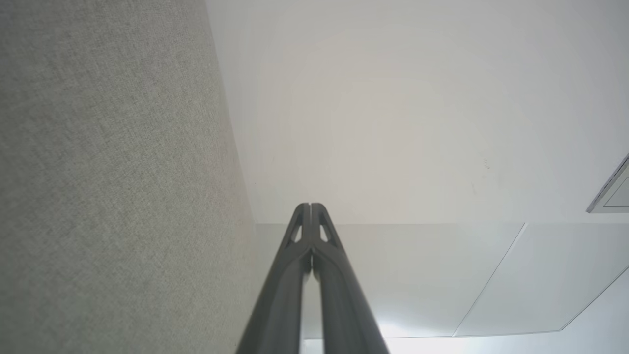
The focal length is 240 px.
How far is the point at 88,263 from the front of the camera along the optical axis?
135 mm

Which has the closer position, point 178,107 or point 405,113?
point 178,107

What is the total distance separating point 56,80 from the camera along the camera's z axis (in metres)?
0.117

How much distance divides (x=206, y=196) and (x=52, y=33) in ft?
0.679

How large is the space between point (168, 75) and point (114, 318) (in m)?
0.205

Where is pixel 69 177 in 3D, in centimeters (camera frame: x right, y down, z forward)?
(-13.3, -0.6, 12.5)

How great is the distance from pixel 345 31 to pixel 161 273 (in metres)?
0.480

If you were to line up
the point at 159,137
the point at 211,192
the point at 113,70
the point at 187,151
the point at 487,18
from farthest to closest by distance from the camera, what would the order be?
the point at 487,18 > the point at 211,192 > the point at 187,151 > the point at 159,137 > the point at 113,70

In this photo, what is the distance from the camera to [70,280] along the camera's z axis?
124mm

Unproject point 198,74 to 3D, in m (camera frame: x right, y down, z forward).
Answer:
(-0.143, -0.139, 0.294)

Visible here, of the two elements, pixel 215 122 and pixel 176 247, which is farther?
pixel 215 122

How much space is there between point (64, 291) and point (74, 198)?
0.049 meters

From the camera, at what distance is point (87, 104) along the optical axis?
0.444 feet

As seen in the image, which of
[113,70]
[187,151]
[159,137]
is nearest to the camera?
[113,70]

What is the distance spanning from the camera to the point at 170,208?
0.218m

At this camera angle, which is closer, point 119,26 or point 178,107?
point 119,26

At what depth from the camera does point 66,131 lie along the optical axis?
4.83 inches

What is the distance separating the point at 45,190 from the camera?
0.371ft

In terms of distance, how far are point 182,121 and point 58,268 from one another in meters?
0.170

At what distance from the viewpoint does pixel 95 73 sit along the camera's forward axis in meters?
0.141

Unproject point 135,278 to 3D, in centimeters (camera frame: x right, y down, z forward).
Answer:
(-13.1, 6.6, 17.1)

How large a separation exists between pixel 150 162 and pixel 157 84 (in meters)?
0.070

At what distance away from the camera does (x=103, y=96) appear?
14.7cm
